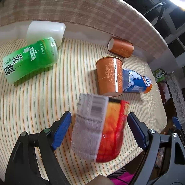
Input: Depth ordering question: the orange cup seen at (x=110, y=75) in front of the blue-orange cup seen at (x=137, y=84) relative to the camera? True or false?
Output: True.
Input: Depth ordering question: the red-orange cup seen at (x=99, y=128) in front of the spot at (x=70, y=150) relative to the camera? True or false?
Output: True.
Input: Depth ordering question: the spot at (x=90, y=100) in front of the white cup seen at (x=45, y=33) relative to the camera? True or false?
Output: True.
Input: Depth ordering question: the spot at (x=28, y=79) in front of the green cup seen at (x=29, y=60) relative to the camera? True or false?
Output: False.
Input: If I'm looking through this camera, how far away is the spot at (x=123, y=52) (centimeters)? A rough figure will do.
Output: That's 29 centimeters.
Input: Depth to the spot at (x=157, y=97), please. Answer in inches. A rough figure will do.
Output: Estimated at 14 inches.
